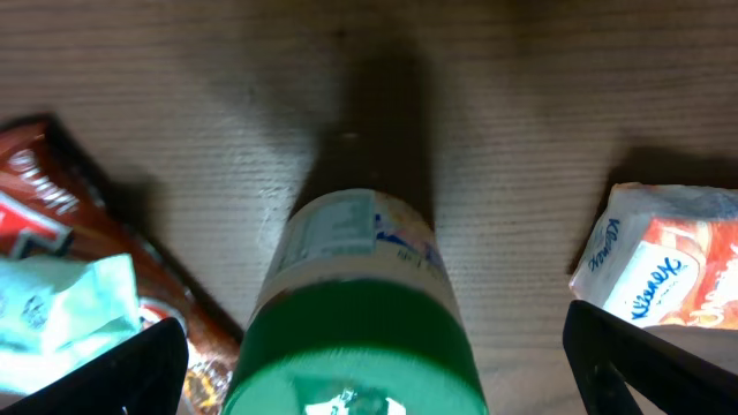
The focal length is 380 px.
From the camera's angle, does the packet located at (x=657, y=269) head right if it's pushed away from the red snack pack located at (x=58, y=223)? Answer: yes
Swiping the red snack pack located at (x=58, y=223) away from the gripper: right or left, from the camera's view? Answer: left
